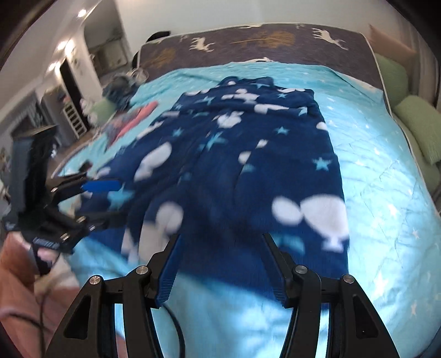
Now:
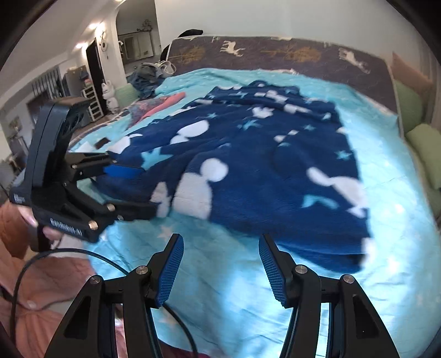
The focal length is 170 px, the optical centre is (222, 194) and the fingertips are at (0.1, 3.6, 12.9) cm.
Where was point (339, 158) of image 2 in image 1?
[318, 169]
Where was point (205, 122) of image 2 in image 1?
[167, 146]
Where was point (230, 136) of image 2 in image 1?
[191, 163]
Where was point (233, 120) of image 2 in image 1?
[197, 138]
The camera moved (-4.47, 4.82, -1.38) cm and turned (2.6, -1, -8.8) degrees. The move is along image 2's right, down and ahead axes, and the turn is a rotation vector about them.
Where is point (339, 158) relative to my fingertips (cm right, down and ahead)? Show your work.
Match in image 1: (318, 169)
Lens distortion: too large to triangulate
Depth ≈ 19.7 cm
Right of the camera ≈ 16.6 cm
Down from the camera ≈ -5.1 cm
Offset = (right, down, depth) - fingertips = (16.6, -5.1, 19.7) - (0.1, 3.6, 12.9) = (16.5, -8.7, 6.8) cm
Between the fingers? no
